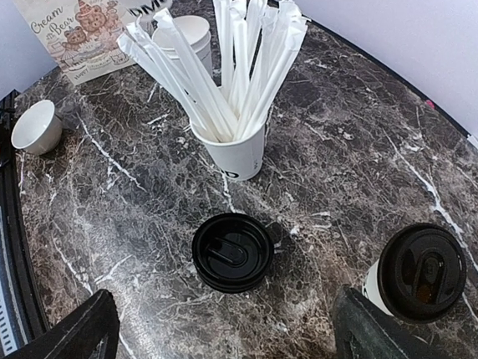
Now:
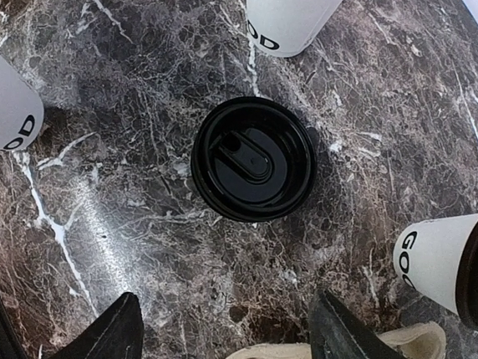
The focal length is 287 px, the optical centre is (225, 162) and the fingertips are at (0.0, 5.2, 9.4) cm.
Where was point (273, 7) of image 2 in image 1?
[220, 156]
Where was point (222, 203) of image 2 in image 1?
[218, 283]
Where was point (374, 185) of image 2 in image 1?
[331, 248]
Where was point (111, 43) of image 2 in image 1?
[132, 194]
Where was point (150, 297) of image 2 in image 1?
out of view
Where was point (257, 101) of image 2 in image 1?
[227, 215]
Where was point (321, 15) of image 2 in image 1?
[250, 151]
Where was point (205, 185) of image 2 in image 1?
[204, 275]
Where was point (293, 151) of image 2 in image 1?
[259, 241]
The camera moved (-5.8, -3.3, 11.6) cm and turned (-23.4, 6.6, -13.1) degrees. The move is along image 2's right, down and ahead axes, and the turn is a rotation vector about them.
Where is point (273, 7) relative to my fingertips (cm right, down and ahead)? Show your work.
Same point in image 1: (220, 156)
Lens distortion: too large to triangulate
Depth ~ 17.7 cm
Right of the camera ~ 3.4 cm
Down from the camera ~ -10.7 cm
Offset = (right, down, depth) - fingertips = (3.4, -10.7, 17.7) - (0.0, 5.2, 9.4) = (3.4, -15.9, 8.3) cm
Between the fingers? no
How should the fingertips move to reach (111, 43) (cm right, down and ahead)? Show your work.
Same point in image 1: (132, 194)
Lens distortion: too large to triangulate
Depth ~ 25.9 cm
Right of the camera ~ -11.6 cm
Down from the camera ~ -12.1 cm
Offset = (right, down, depth) - fingertips = (-11.6, -12.1, 25.9) - (0.0, 5.2, 9.4) = (-11.6, -17.3, 16.5) cm
Between the fingers? no
